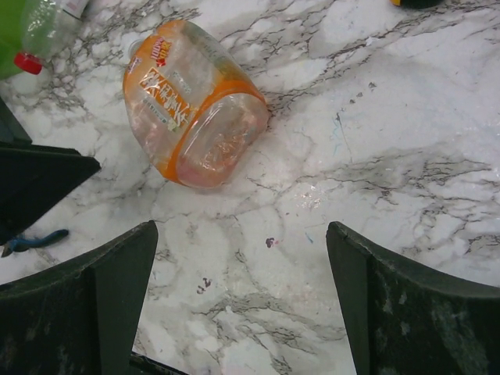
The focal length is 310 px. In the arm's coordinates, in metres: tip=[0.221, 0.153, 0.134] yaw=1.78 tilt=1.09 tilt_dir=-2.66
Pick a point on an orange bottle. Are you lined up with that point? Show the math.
Orange bottle: pixel (197, 111)
Where the gripper would land, going straight down: (314, 231)
Gap right in the image ≈ -0.070 m
Gap up in the image ≈ 0.095 m
Image right, in the arm's axes = (cos(yaw), sin(yaw)) = (cos(1.78), sin(1.78)) = (-0.208, 0.978)
Image up, in the arm's axes = (-sin(yaw), cos(yaw)) = (-0.978, -0.208)
Move = gap right * image right + gap up * image up = -0.070 * (-0.208, 0.978) + 0.095 * (-0.978, -0.208) = (-0.078, -0.088) m
Goal = tip + move = (0.221, 0.153) + (-0.078, -0.088) = (0.143, 0.065) m
Distance to move = sqrt((-0.078)^2 + (-0.088)^2) = 0.118 m
Lined up (within 0.02 m)? 0.118 >= 0.02, so no
